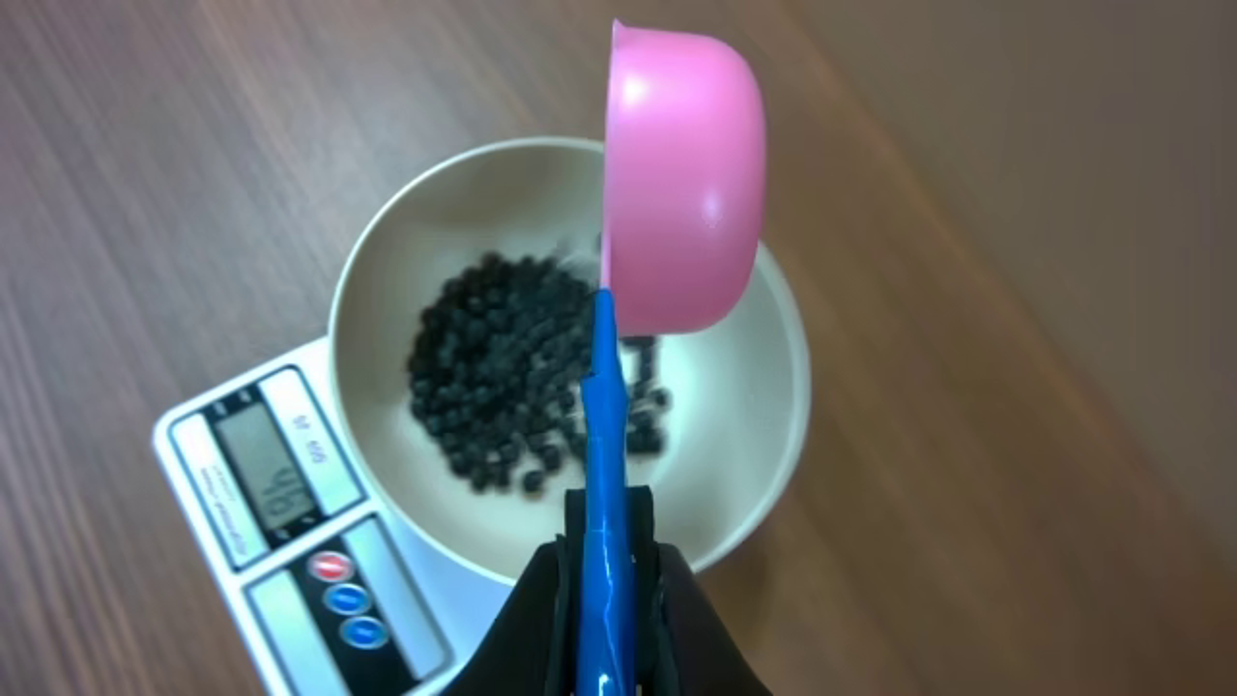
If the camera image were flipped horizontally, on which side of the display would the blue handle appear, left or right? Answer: left
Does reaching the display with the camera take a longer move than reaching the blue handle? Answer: yes
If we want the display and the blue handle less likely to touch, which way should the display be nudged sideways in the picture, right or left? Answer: left
